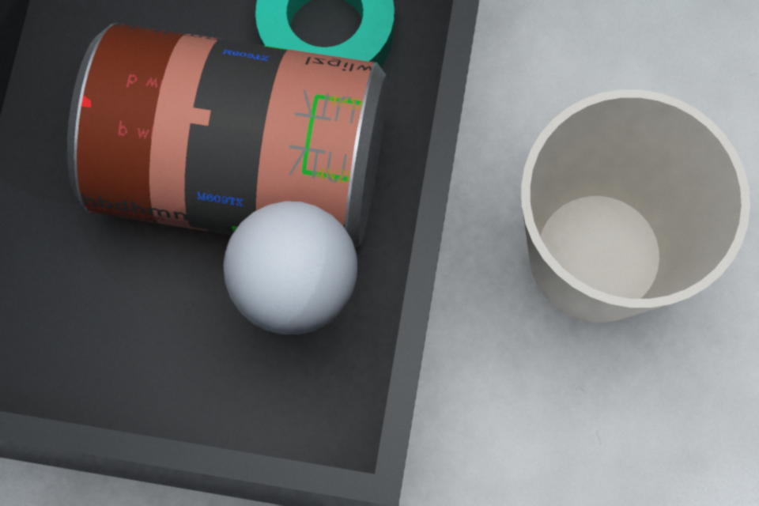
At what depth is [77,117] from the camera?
1.500 ft

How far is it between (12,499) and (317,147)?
0.187 meters

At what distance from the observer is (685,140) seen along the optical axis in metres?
0.460

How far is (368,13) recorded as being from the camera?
0.524 metres

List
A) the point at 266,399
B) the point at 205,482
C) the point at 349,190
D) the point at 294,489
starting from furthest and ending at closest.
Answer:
the point at 266,399, the point at 349,190, the point at 205,482, the point at 294,489

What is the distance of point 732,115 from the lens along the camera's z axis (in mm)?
535

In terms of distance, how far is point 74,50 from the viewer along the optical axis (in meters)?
0.541

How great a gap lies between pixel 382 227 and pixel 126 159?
0.114 m

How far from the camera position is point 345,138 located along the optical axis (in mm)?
453

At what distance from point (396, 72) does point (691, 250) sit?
146 mm

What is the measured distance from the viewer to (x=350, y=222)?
46.4cm

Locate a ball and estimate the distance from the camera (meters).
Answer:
[290,268], 0.426 meters

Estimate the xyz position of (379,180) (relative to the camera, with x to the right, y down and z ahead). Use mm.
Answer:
(0, -30, 526)

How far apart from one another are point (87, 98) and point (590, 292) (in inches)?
7.55

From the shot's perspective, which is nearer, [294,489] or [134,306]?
[294,489]

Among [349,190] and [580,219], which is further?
[580,219]

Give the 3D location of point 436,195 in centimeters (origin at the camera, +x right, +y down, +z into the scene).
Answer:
(1.8, -1.8, 40.2)

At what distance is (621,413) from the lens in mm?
504
